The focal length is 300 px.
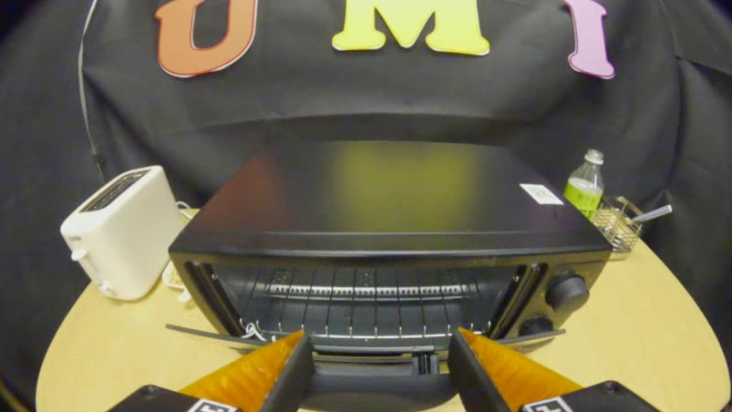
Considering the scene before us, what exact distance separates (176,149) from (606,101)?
3.654ft

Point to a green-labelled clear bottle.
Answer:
(586, 184)

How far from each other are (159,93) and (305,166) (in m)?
0.601

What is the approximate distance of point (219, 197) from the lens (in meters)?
0.243

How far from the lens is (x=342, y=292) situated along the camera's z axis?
1.090 ft

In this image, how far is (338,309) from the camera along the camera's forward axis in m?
0.314

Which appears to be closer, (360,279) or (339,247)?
(339,247)

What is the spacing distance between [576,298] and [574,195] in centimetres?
25.8

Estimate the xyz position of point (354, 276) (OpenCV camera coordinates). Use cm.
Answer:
(-1.5, 9.6, 34.8)

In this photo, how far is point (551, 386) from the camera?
0.233ft

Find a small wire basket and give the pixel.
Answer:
(617, 225)

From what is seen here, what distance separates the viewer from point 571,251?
0.558 ft

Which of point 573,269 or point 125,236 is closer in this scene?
point 573,269

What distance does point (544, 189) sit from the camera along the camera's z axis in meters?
0.248

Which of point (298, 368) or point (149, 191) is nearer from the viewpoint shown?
point (298, 368)

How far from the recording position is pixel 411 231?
0.193 m

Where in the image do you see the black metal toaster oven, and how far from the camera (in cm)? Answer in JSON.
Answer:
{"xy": [386, 256], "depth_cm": 17.5}

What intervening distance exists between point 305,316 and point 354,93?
51.2cm

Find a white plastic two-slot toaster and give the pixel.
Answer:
[122, 231]

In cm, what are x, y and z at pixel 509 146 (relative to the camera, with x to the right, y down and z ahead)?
(33.2, -16.8, 63.4)

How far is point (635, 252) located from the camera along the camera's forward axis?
40.3 cm
